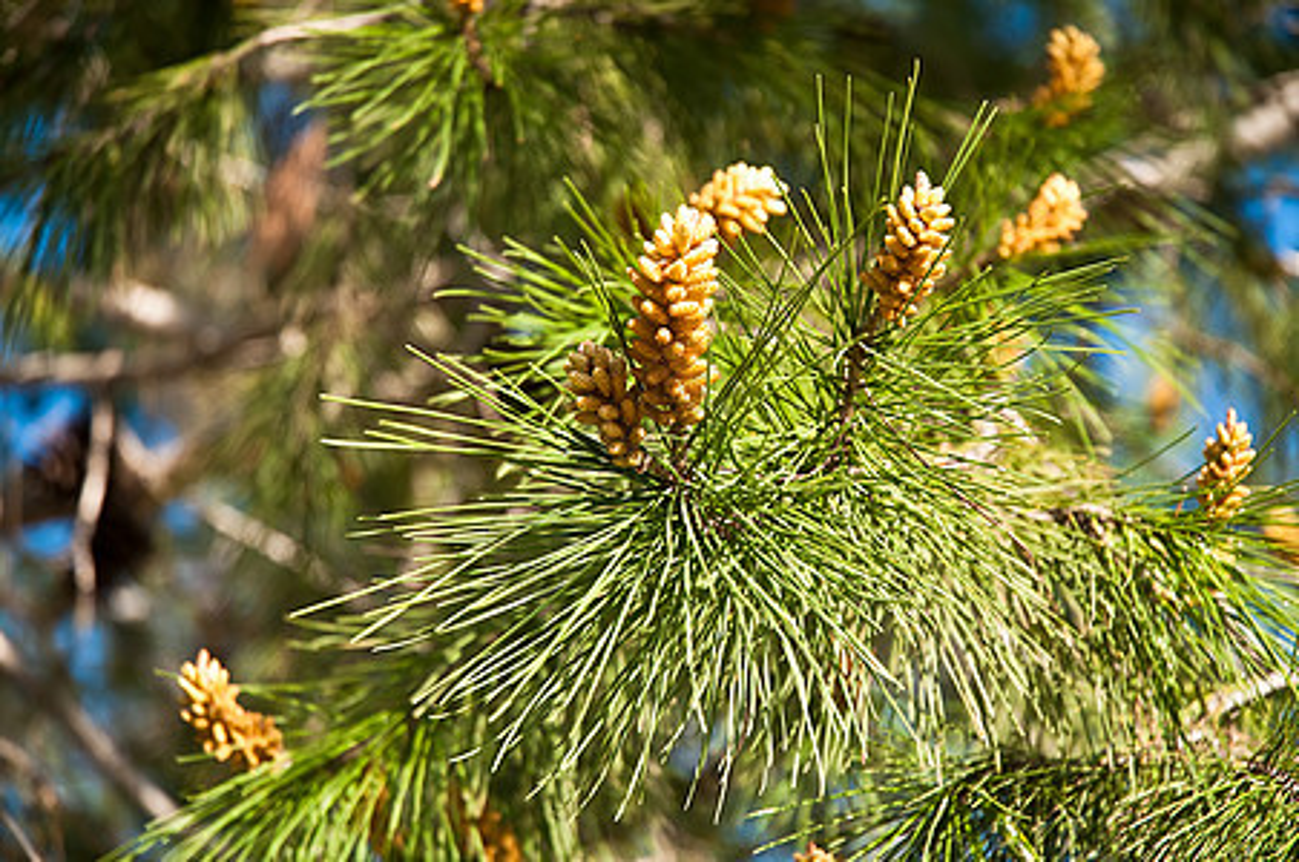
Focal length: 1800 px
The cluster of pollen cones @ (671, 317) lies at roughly 26.2 cm from the camera.
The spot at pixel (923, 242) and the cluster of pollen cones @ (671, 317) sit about 4.0 cm from each other.
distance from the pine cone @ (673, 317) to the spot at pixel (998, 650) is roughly 7.9 cm
